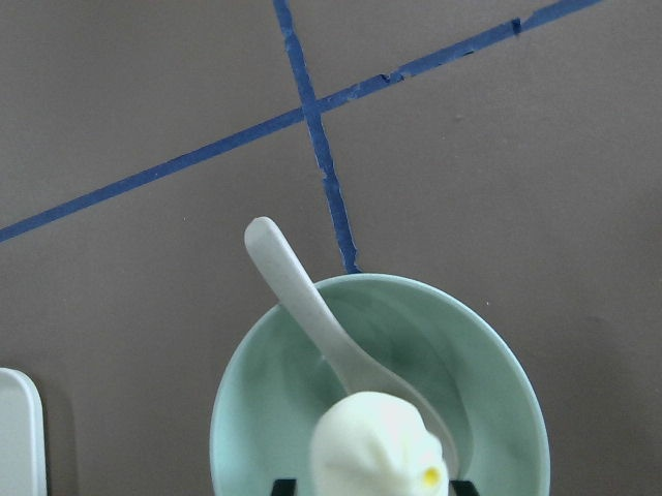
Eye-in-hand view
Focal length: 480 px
the spot at pixel (82, 35) z distance from camera: 37.5 cm.
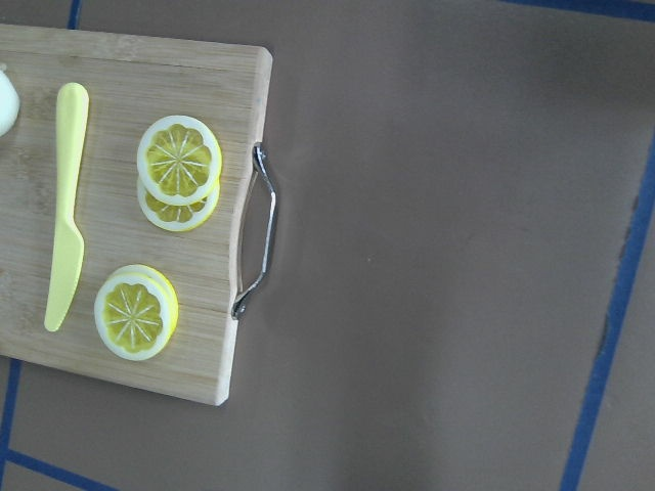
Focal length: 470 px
the spot at pixel (233, 30) z distance from camera: 32.4 cm.
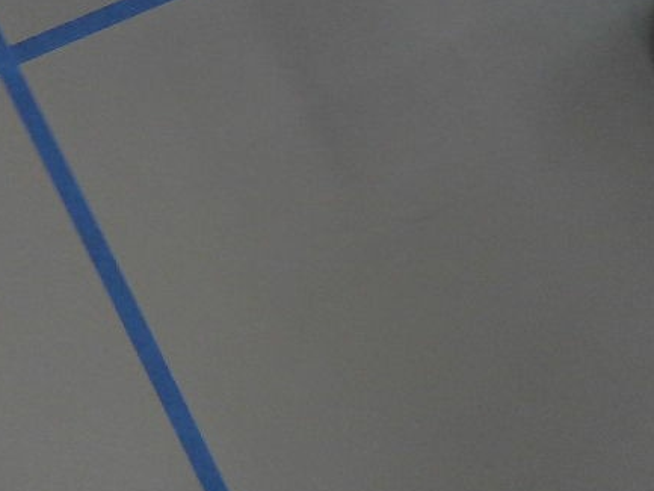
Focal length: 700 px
the spot at pixel (369, 453) z distance from camera: 32.0 cm.
